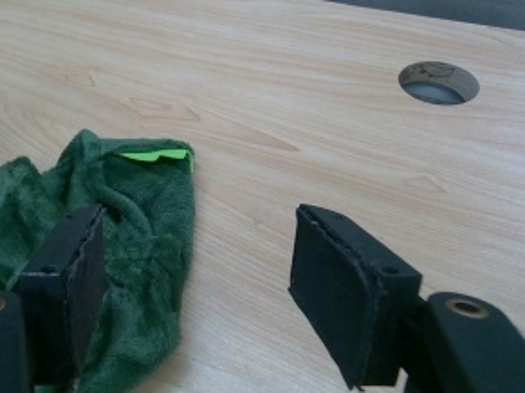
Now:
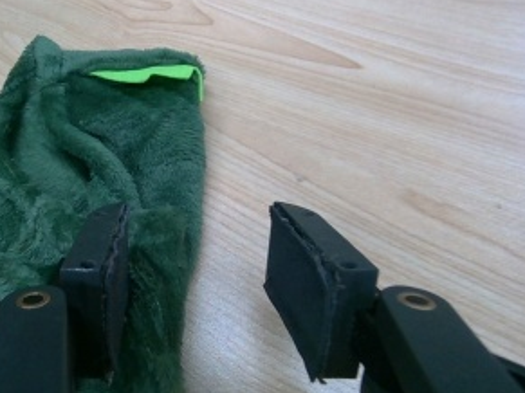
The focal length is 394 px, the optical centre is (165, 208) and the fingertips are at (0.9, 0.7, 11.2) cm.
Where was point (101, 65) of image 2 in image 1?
[127, 149]
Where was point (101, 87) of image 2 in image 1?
[127, 163]
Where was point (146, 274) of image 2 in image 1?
[158, 274]
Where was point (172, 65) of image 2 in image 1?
[172, 149]
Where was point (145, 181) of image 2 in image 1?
[155, 222]
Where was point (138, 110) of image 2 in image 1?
[151, 178]
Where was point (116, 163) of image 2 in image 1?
[137, 209]
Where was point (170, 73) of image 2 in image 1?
[171, 154]
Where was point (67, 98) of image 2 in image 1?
[105, 170]
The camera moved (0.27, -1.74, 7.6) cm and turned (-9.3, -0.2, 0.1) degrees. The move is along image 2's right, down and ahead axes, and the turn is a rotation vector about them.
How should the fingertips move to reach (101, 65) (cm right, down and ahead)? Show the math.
Same point in image 1: (127, 149)
Lens distortion: small
With the camera's turn undone = (127, 149) rotated by (9.3, 0.2, -0.1) degrees = (127, 81)
Disparity in x = 127 - 101 = 26 px
Pixels from centre = 127 - 165 = -38 px
Depth = (focal length * move right - pixels from centre * move ahead) / disparity = (394 * 0.27 - (-38) * 7.6) / 26 = (106.38 - (-288.8)) / 26 = 395.18 / 26 = 15.2 cm
Right of the camera = (x - centre x) * depth / focal length = (101 - 165) * 15.2 / 394 = -2.5 cm
Down from the camera = (y - centre y) * depth / focal length = (65 - 208) * 15.2 / 394 = -5.5 cm
Offset = (right, down, depth) - fingertips = (-2.5, -5.5, 15.2) - (0.9, 0.7, 11.2) = (-3.4, -6.2, 4.0) cm
If I closed now, would that point be between the fingertips? no
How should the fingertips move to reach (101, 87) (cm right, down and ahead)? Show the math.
Same point in image 1: (127, 163)
Lens distortion: small
With the camera's turn undone = (127, 163) rotated by (9.3, 0.2, -0.1) degrees = (127, 96)
Disparity in x = 127 - 101 = 26 px
Pixels from centre = 127 - 165 = -38 px
Depth = (focal length * move right - pixels from centre * move ahead) / disparity = (394 * 0.27 - (-38) * 7.6) / 26 = (106.38 - (-288.8)) / 26 = 395.18 / 26 = 15.2 cm
Right of the camera = (x - centre x) * depth / focal length = (101 - 165) * 15.2 / 394 = -2.5 cm
Down from the camera = (y - centre y) * depth / focal length = (87 - 208) * 15.2 / 394 = -4.7 cm
Offset = (right, down, depth) - fingertips = (-2.5, -4.7, 15.2) - (0.9, 0.7, 11.2) = (-3.4, -5.4, 4.0) cm
If I closed now, would that point be between the fingertips? no
